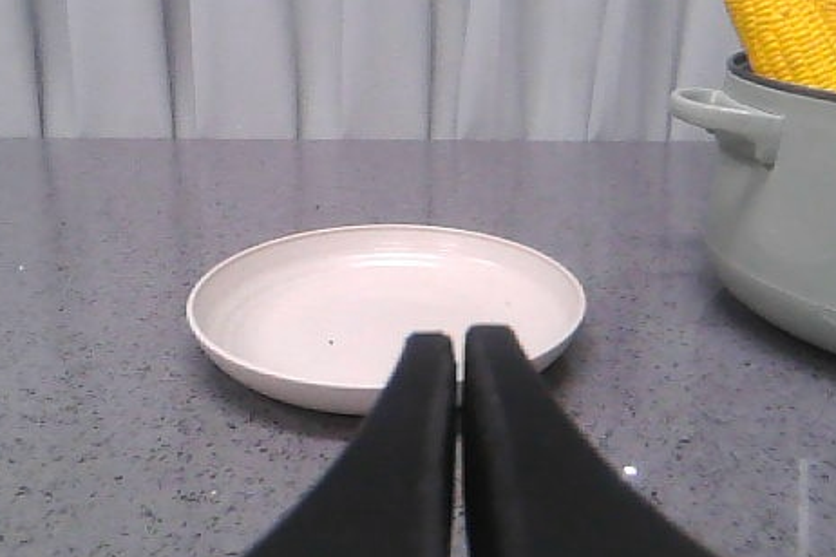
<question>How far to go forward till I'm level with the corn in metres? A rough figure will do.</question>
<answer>0.36 m</answer>
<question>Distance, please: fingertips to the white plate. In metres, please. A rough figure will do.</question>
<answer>0.36 m</answer>
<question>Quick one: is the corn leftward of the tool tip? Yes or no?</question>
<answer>no</answer>
